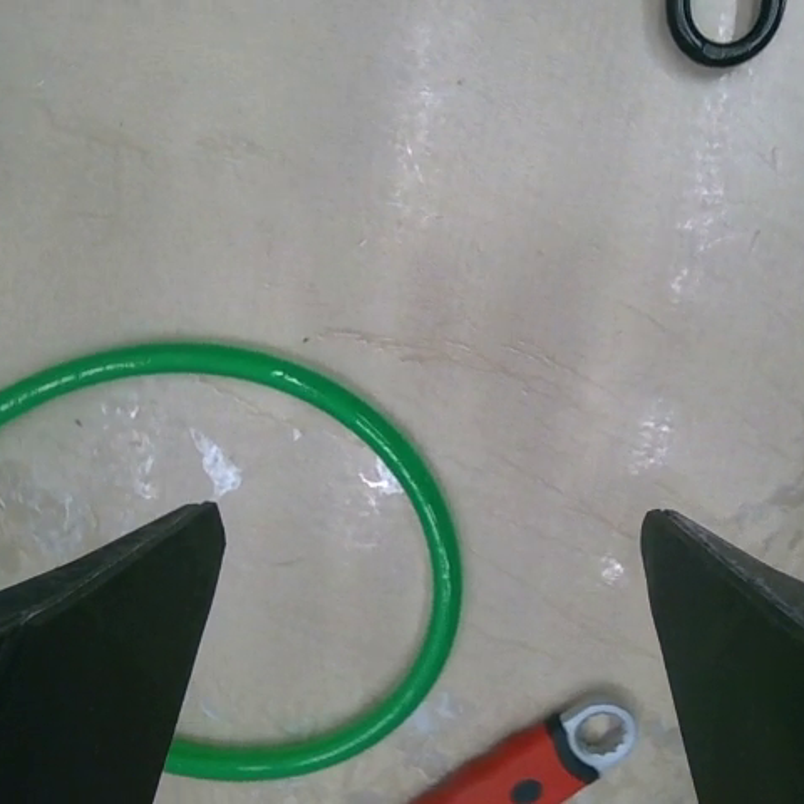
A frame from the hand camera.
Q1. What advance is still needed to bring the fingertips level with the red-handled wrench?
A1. Around 0.4 inches

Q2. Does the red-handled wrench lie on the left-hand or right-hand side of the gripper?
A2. Right

